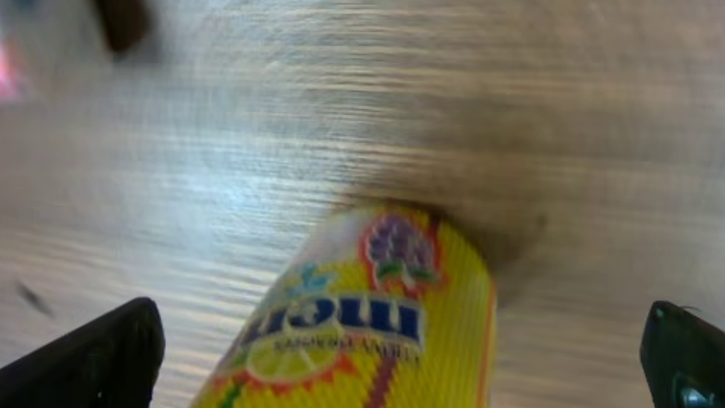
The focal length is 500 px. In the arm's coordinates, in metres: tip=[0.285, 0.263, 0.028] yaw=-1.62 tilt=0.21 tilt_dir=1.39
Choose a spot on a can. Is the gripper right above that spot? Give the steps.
Can: at (365, 344)
Where the gripper would land: (401, 324)
Gap right in the picture ≈ -0.004 m
Gap up in the picture ≈ 0.004 m
Picture right, in the arm's axes = (cos(yaw), sin(yaw)) = (cos(-1.62), sin(-1.62)) = (-0.049, -0.999)
Picture up, in the arm's axes = (-sin(yaw), cos(yaw)) = (0.999, -0.049)
Move = gap right * picture right + gap up * picture up = -0.004 * (-0.049, -0.999) + 0.004 * (0.999, -0.049) = (0.004, 0.004) m
Target = tip + move = (0.285, 0.263) + (0.004, 0.004) = (0.289, 0.267) m
Length of the move = sqrt(0.004^2 + 0.004^2) = 0.006 m
Lined up (within 0.02 m)? 0.006 < 0.02, so yes
